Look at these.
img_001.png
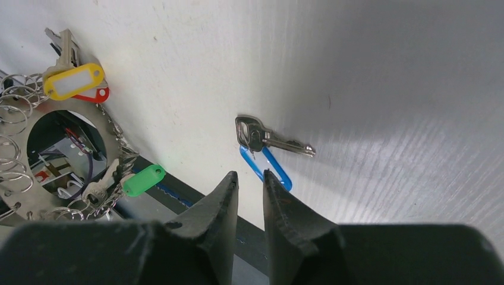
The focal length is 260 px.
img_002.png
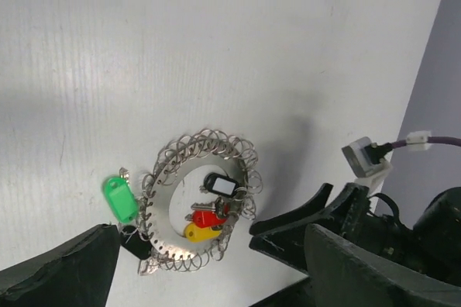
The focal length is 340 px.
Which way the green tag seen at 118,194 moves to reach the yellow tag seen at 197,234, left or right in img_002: right.
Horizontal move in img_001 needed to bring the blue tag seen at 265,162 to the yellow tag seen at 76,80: left.
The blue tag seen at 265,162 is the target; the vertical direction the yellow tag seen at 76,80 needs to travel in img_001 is down.
